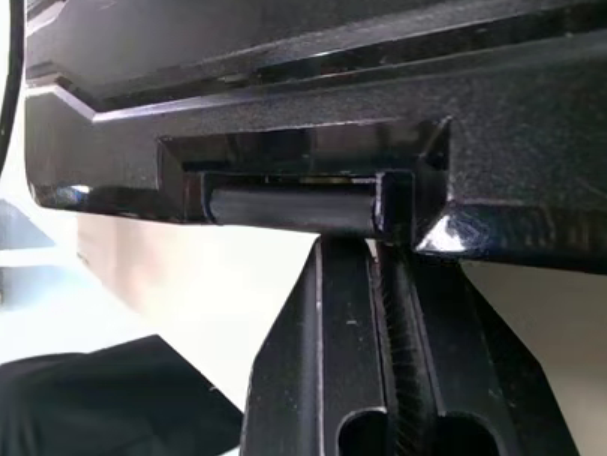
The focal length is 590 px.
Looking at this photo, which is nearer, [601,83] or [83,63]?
[601,83]

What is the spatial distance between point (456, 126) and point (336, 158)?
1.6 centimetres

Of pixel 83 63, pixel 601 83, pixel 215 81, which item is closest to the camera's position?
pixel 601 83

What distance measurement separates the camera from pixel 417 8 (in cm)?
6.4

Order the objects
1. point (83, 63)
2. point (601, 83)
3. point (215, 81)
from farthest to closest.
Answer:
point (83, 63), point (215, 81), point (601, 83)

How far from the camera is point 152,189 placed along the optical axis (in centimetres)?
9.8

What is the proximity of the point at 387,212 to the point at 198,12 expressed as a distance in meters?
0.047

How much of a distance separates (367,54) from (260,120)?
1.8cm

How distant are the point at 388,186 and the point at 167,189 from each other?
0.138 feet

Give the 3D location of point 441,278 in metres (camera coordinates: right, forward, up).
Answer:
(0.017, 0.073, -0.006)

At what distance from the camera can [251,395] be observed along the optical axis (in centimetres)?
6.5

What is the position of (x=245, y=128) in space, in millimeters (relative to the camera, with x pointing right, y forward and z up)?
(-8, 82, 14)

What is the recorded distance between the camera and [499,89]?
0.189 ft

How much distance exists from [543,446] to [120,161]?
0.080 meters

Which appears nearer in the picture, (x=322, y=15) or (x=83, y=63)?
(x=322, y=15)

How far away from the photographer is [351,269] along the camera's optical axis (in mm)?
72

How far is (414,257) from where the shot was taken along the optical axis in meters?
0.075

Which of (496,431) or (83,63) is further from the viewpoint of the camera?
(83,63)

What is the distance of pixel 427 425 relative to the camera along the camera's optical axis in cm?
6.2

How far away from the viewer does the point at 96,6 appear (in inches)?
4.66

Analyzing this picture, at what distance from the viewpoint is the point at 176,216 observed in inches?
3.78

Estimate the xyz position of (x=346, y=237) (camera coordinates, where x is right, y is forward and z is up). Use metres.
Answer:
(0.005, 0.076, -0.001)
